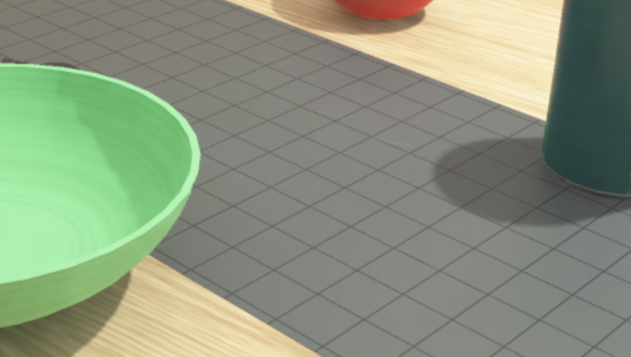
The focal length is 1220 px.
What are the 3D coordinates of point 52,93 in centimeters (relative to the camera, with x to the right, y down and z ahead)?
(-11.6, -3.8, 53.3)

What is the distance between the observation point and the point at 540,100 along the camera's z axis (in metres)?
0.632

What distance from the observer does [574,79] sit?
52.8 centimetres

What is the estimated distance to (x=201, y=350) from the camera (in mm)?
438

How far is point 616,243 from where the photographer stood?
51.2 centimetres

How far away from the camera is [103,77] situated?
0.526 metres

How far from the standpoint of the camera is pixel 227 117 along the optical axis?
0.601 m

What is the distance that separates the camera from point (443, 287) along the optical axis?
479mm

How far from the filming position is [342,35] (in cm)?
69.9

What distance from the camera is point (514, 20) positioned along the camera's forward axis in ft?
2.389
